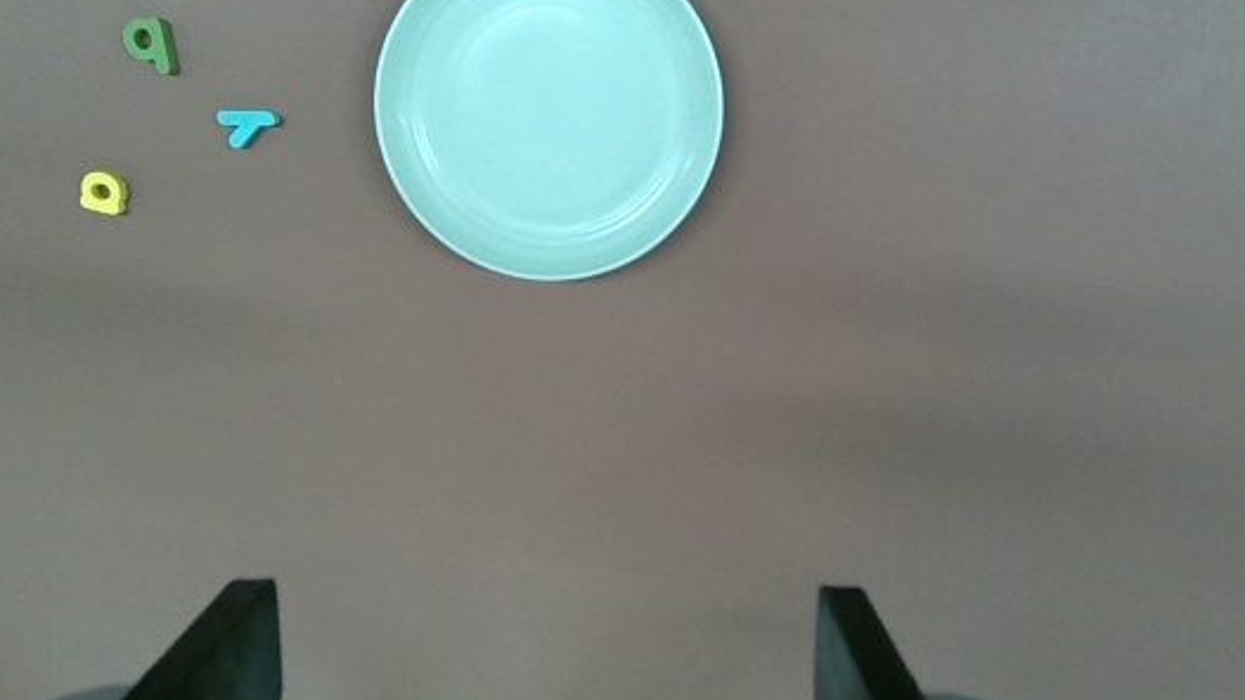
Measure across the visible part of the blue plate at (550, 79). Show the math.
Physical span: about 19.8 cm
Opposite edges: (396, 181), (701, 28)
Span in pixels = sqrt((701 - 396)^2 + (181 - 28)^2) = 341 px
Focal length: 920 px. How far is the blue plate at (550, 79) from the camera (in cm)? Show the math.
Distance from the camera = focal length * physical span / span in pixels = 920 * 19.8 / 341 = 53.4 cm
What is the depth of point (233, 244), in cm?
57.3
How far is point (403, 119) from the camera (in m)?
0.536
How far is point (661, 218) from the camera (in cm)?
54.4
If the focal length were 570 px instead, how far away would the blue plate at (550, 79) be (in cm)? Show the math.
Distance from the camera = focal length * physical span / span in pixels = 570 * 19.8 / 341 = 33.1 cm
